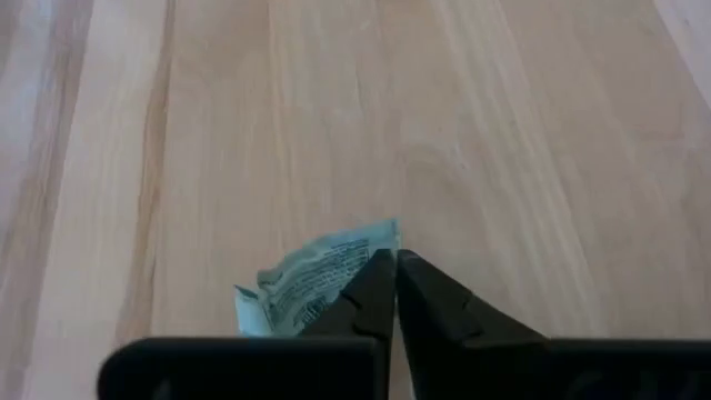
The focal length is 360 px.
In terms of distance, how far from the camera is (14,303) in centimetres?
13.4

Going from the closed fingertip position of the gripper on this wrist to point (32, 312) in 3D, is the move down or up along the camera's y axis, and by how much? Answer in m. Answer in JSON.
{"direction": "down", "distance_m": 0.023}

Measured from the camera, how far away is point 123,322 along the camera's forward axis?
12.4 centimetres

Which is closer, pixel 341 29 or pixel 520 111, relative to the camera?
pixel 520 111

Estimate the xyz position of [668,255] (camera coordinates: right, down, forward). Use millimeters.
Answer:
(89, 15, 102)

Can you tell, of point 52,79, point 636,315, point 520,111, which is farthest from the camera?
point 52,79

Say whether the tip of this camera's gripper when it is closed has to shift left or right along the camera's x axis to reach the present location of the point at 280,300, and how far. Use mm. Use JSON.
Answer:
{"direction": "left", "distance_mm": 35}

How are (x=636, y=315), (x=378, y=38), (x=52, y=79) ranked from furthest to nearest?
(x=52, y=79) > (x=378, y=38) > (x=636, y=315)

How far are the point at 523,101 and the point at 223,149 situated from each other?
0.111 metres

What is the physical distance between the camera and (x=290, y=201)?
0.415ft

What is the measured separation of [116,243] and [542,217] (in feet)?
0.493

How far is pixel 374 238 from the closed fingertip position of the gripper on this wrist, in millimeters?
11

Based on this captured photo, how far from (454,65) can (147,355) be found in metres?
0.129

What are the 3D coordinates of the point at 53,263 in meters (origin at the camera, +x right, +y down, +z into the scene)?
(-0.117, 0.024, 0.137)

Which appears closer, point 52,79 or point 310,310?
point 310,310

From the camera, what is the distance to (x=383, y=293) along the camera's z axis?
0.075 metres

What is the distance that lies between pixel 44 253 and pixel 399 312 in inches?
5.54

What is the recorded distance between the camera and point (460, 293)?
75 mm

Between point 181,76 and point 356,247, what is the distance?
0.110 metres

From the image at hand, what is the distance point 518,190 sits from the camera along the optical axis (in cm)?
11.3

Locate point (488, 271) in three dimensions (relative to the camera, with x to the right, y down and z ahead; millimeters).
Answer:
(39, 21, 108)

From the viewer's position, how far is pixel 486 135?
0.121 m

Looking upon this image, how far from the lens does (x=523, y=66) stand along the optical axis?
0.413 ft

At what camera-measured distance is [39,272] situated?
0.448 feet

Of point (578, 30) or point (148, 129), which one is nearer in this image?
point (578, 30)

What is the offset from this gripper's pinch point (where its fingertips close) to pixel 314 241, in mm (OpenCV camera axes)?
(-25, -5, 9)
